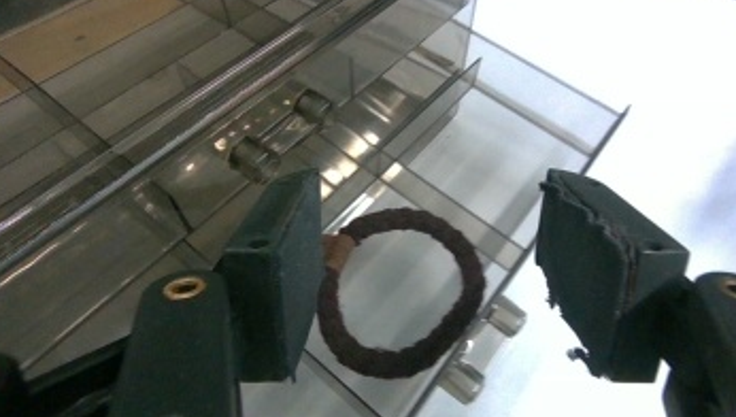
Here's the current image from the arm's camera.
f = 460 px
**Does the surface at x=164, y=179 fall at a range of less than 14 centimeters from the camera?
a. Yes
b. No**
a

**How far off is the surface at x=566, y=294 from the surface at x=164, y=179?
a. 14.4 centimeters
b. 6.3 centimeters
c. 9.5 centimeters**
c

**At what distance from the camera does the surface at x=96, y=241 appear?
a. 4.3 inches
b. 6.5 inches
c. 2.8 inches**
a

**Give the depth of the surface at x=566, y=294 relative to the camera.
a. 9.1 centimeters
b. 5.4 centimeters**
a

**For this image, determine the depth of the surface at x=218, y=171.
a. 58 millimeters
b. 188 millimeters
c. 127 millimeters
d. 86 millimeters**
c

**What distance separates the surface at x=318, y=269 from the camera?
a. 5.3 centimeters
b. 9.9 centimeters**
b

